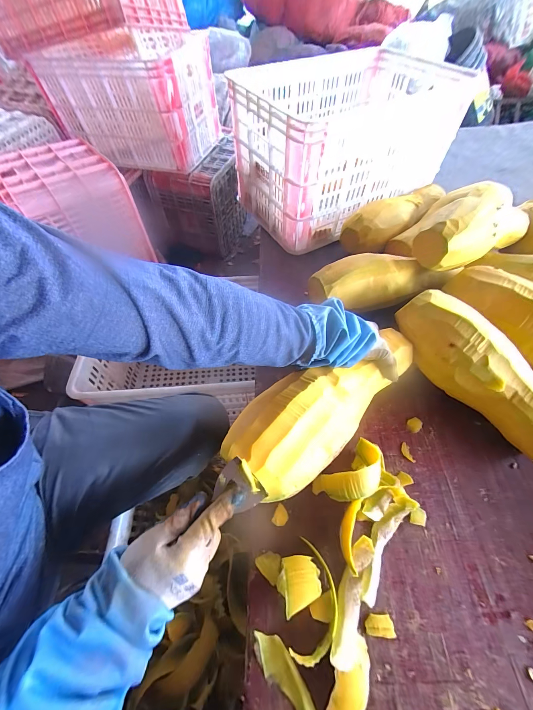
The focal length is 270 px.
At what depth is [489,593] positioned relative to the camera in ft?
1.11

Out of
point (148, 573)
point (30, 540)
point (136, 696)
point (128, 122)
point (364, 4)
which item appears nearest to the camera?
point (148, 573)

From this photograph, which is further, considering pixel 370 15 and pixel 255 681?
pixel 370 15

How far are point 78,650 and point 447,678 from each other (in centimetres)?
38.4

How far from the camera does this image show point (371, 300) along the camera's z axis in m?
0.53

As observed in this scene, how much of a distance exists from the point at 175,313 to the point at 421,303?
1.319ft

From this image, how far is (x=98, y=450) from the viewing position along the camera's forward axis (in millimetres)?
351

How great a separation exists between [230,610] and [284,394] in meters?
0.37

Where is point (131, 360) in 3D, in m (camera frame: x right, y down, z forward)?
(-0.131, 0.005, 0.264)

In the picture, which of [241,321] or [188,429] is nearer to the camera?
[241,321]

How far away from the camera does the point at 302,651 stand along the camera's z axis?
31.2 cm

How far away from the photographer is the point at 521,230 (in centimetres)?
55.6

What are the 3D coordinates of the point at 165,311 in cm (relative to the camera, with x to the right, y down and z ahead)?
(-9.2, -4.0, 24.7)

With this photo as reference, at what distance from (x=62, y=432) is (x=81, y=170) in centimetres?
73.2

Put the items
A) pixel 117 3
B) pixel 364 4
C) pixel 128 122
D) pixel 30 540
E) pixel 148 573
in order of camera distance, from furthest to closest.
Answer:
pixel 364 4 → pixel 128 122 → pixel 117 3 → pixel 30 540 → pixel 148 573

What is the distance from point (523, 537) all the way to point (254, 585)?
37.1cm

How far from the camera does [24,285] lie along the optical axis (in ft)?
0.59

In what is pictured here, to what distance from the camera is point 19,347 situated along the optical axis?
0.660ft

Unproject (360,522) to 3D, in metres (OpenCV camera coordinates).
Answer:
(0.135, 0.241, 0.390)

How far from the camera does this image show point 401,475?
1.373 ft

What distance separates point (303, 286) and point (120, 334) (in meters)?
0.55

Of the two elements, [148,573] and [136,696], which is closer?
[148,573]

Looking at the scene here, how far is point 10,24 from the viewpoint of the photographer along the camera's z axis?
0.77 metres
